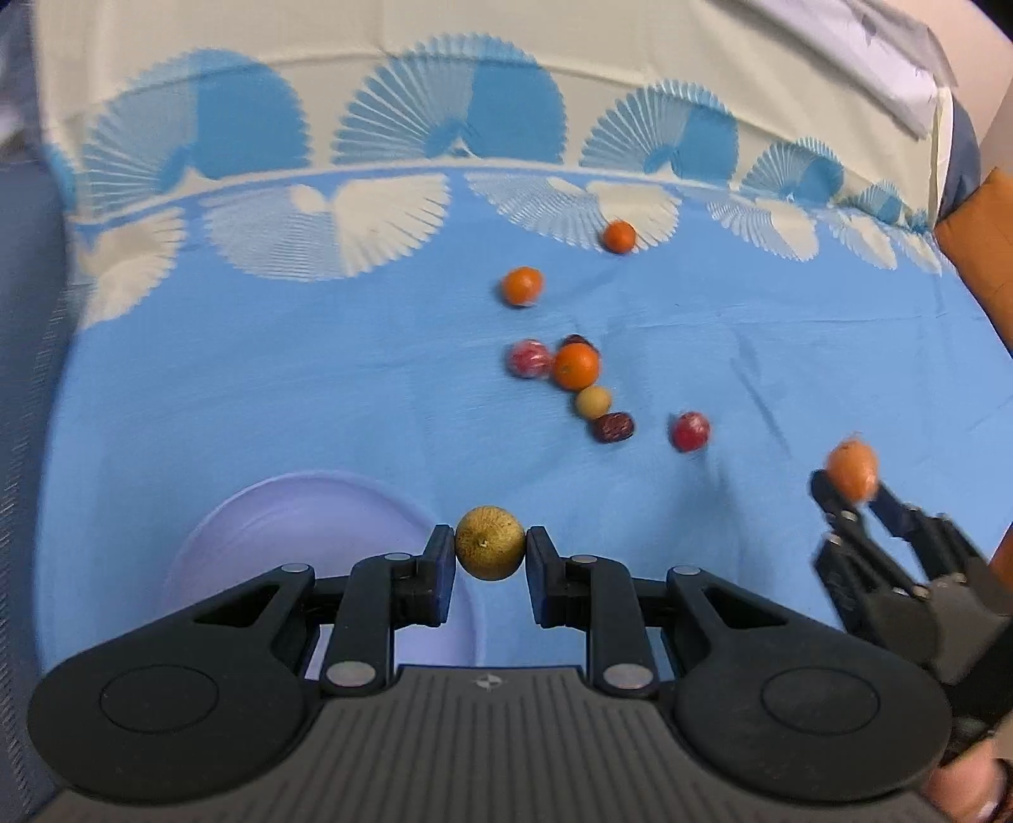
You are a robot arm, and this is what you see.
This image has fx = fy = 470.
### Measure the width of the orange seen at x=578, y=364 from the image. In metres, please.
0.036 metres, roughly.

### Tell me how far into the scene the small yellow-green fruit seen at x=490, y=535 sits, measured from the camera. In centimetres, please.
I'd estimate 13.4 centimetres.

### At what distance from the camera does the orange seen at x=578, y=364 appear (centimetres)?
Depth: 35.7 centimetres.

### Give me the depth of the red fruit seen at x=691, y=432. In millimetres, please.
Looks like 349 millimetres.

